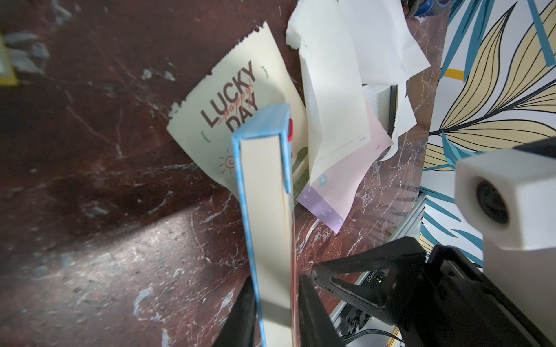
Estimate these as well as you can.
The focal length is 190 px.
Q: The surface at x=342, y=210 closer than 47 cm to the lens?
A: Yes
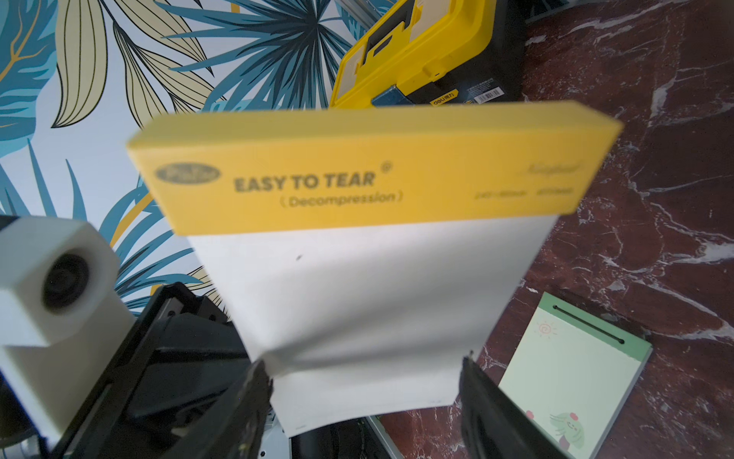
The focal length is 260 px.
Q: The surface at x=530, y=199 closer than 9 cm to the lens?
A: Yes
